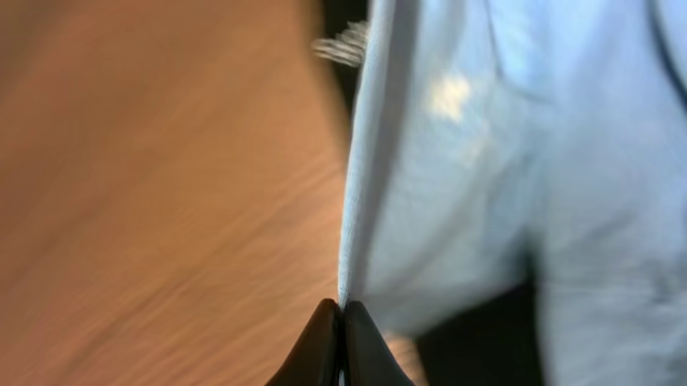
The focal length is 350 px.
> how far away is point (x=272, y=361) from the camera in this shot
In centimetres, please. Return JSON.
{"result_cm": 20.7}
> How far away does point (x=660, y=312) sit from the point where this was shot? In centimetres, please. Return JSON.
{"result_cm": 14.1}
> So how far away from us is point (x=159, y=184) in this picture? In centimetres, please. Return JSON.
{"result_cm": 23.3}
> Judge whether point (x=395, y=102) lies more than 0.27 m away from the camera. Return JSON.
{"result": false}
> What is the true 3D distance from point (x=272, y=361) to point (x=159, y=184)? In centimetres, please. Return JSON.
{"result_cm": 13.6}
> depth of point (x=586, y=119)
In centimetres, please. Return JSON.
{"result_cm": 14.8}
